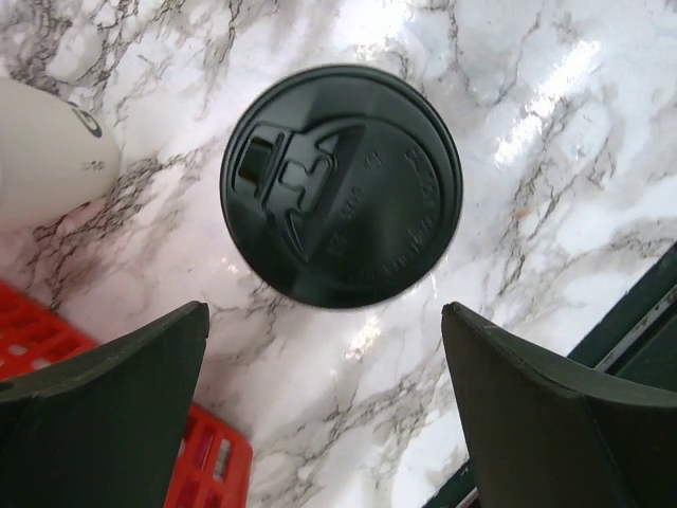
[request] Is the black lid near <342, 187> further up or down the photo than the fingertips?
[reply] The black lid near <342, 187> is further up in the photo.
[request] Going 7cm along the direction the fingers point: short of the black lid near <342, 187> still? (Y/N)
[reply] N.
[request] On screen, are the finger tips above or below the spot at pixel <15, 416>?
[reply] The finger tips appear above the spot at pixel <15, 416> in the picture.
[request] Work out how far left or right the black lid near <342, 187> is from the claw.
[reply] About 0.7cm to the right.
